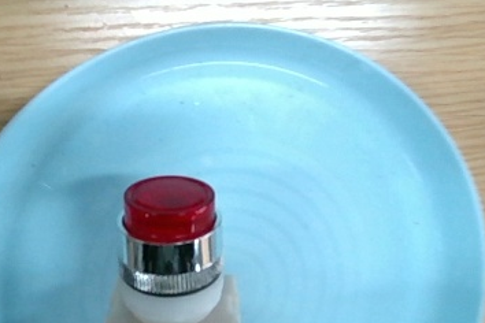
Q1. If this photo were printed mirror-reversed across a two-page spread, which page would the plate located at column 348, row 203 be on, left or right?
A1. left

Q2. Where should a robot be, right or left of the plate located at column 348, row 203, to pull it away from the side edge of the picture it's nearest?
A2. left

